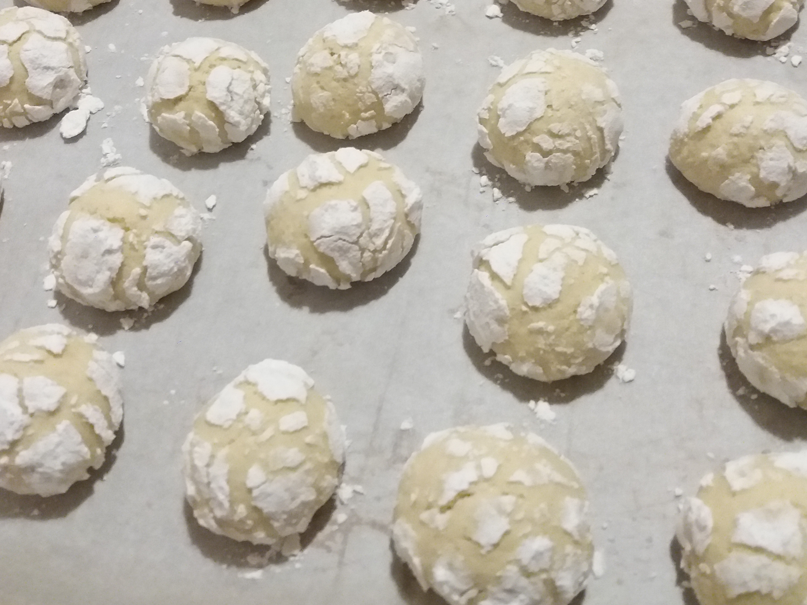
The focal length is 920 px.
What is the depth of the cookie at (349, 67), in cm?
29.4
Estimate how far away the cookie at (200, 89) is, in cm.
30.7
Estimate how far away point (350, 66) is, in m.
0.277
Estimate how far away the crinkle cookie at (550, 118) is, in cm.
27.4
